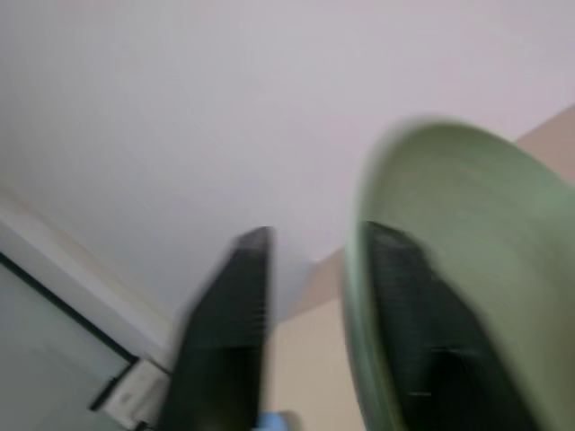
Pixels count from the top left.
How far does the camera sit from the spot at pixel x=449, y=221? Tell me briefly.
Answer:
The spot at pixel x=449, y=221 lies at roughly 152 millimetres from the camera.
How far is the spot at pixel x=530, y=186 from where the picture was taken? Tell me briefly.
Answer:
The range from the camera to the spot at pixel x=530, y=186 is 175 millimetres.
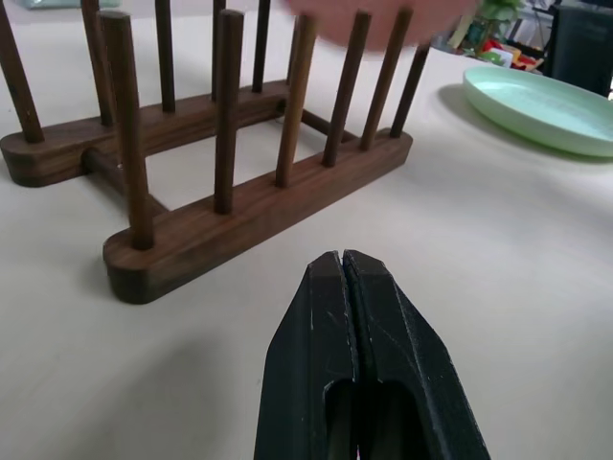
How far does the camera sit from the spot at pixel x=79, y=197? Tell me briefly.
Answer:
The spot at pixel x=79, y=197 lies at roughly 194 millimetres from the camera.
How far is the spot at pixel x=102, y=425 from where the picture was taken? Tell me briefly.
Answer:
The range from the camera to the spot at pixel x=102, y=425 is 113 millimetres.
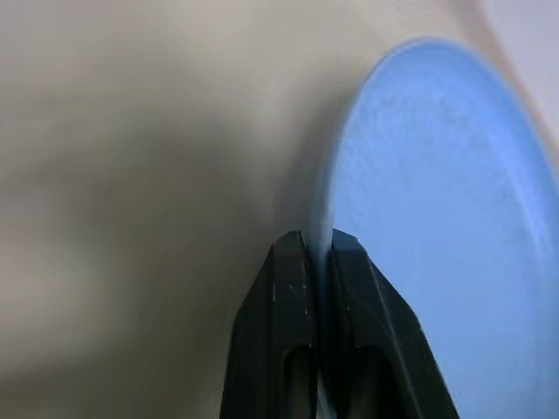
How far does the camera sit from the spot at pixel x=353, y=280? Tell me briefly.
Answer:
The spot at pixel x=353, y=280 lies at roughly 69 millimetres from the camera.
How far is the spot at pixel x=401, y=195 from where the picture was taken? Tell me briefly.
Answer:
The range from the camera to the spot at pixel x=401, y=195 is 140 millimetres.
